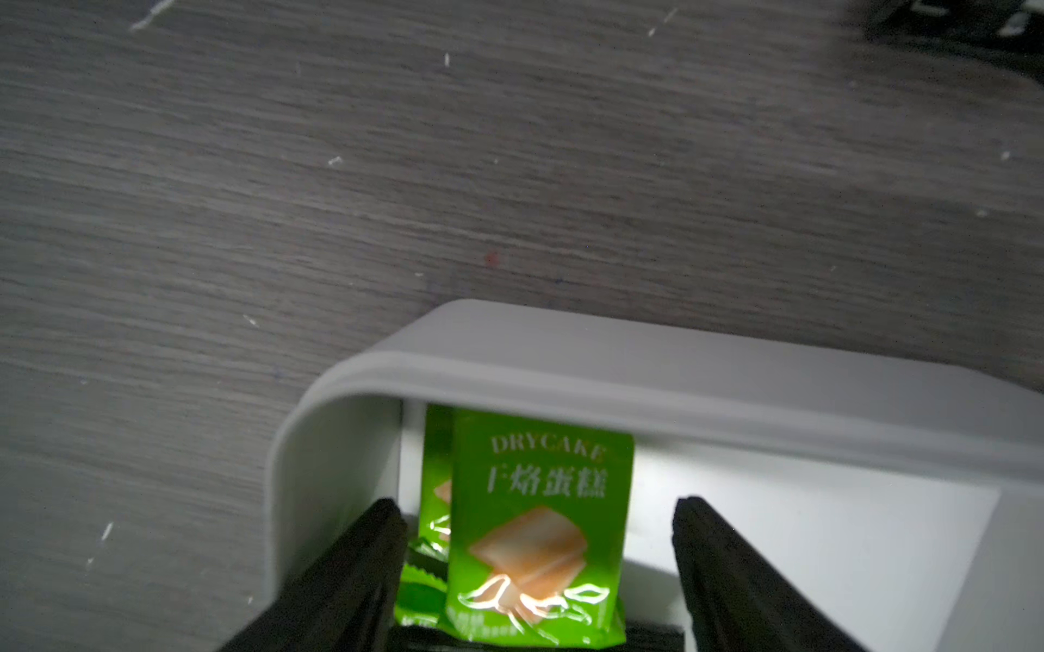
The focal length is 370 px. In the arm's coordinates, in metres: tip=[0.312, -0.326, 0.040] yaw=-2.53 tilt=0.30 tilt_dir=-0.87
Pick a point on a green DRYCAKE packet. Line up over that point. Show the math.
Green DRYCAKE packet: at (541, 478)
Where the gripper would land: (526, 524)
Offset right in the image: about 0.004 m
Offset up in the image: about 0.014 m
Image right, in the arm's axes = (cos(yaw), sin(yaw)) = (cos(-2.53), sin(-2.53)) = (-0.819, -0.574)
Image up, in the arm's axes = (-sin(yaw), cos(yaw)) = (0.574, -0.819)
Move = offset right * image right + offset up * image up = 0.004 * (-0.819, -0.574) + 0.014 * (0.574, -0.819) = (0.005, -0.014) m
Goal = tip + move = (0.312, -0.326) + (0.005, -0.014) = (0.317, -0.340) m
Distance to move = sqrt(0.005^2 + (-0.014)^2) = 0.015 m
Already lined up (within 0.02 m)? 0.015 < 0.02, so yes
